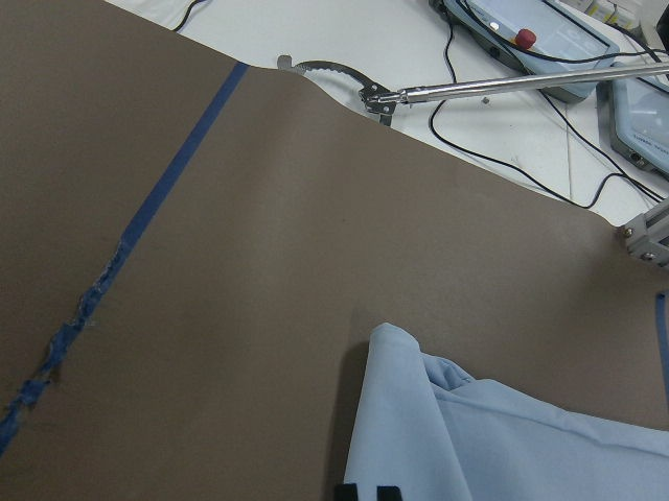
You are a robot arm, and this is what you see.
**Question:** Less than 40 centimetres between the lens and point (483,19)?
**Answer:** no

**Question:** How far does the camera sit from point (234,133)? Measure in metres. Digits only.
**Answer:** 0.363

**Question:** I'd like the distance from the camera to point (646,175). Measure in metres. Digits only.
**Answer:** 0.704

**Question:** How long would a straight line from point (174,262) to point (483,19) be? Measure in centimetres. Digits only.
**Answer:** 64.9

